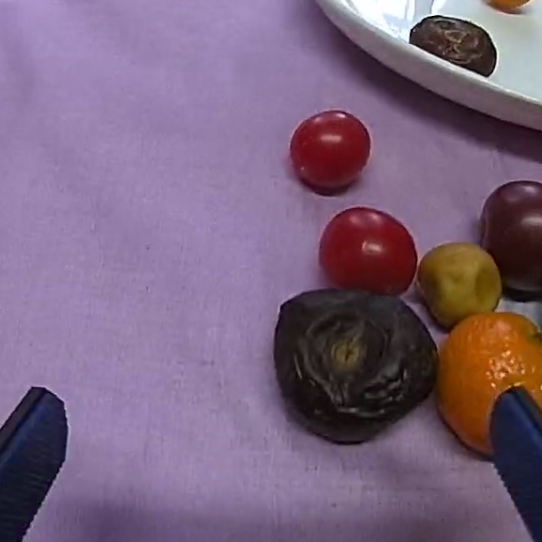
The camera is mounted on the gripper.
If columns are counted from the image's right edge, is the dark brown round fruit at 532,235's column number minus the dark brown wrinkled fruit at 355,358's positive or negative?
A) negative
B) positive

A) negative

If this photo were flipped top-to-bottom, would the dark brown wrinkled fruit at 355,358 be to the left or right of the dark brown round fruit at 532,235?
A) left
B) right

A) left

